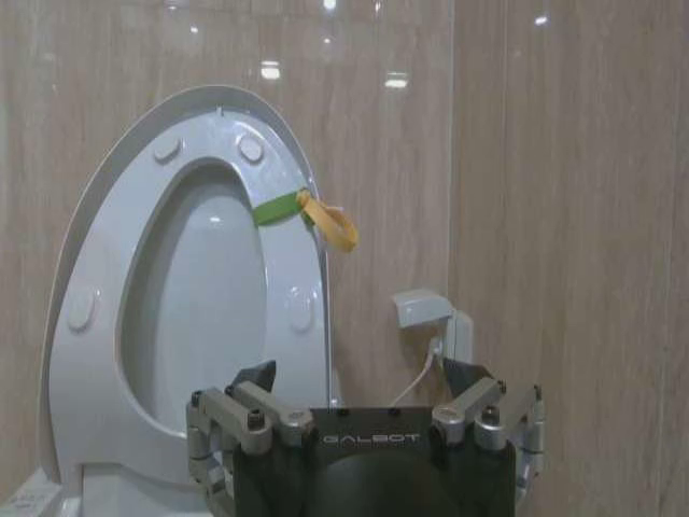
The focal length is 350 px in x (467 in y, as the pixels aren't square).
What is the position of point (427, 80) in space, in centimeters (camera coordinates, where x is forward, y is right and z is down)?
(88.4, 20.4, -35.0)

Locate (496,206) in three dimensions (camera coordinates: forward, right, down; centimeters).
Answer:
(73.8, 31.7, -9.2)

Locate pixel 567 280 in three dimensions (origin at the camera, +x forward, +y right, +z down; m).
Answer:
(0.512, 0.326, 0.018)

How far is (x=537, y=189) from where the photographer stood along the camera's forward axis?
594 mm

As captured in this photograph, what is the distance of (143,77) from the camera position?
0.824m

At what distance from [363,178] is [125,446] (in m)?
0.626

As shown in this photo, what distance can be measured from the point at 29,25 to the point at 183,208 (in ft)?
2.123

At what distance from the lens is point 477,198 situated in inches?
32.52

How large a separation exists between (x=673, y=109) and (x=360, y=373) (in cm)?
66.0

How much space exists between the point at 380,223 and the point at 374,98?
235 mm

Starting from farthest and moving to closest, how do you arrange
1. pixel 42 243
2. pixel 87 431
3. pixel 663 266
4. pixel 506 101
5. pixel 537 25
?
pixel 42 243 > pixel 506 101 > pixel 537 25 > pixel 87 431 > pixel 663 266

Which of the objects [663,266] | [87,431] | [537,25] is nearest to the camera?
[663,266]

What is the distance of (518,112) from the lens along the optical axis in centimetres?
65.7

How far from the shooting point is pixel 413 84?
881 mm

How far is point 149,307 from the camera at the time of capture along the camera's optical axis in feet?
1.700

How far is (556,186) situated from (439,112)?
0.406 m

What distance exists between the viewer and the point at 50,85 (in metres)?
0.809

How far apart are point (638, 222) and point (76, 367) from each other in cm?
70.4

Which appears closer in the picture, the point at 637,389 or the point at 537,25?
the point at 637,389

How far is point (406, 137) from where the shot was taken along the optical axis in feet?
2.877

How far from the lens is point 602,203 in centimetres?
44.6

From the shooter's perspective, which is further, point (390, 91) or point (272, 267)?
point (390, 91)
